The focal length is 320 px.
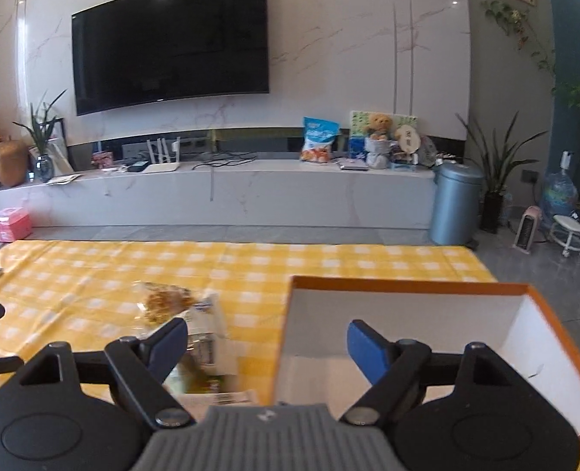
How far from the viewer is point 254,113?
5.474ft

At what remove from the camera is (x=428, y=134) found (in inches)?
66.24

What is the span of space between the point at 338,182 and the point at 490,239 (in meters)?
0.933

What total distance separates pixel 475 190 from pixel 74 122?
234.0 centimetres

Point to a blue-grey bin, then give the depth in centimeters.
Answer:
(456, 202), 138.2 centimeters

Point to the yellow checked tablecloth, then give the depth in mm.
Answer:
(110, 271), 524 mm

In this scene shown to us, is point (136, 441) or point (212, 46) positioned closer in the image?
point (136, 441)

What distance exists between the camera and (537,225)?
135.4cm

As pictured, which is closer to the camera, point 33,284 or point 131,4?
point 33,284

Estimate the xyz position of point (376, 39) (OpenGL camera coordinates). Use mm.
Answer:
(481, 1059, -1472)

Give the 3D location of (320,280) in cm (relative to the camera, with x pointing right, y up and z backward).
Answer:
(3.0, -4.4, -31.8)

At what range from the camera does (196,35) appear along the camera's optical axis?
138.7 cm

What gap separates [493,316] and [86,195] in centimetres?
193.6

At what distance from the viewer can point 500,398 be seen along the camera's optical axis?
5.4cm

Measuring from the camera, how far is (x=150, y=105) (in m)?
1.636

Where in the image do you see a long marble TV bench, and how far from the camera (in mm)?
(209, 190), 1587 mm

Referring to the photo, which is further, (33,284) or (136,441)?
(33,284)

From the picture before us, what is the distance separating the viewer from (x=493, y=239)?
5.143 ft

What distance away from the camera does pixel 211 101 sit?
5.370 feet

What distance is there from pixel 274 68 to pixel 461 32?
1139 mm
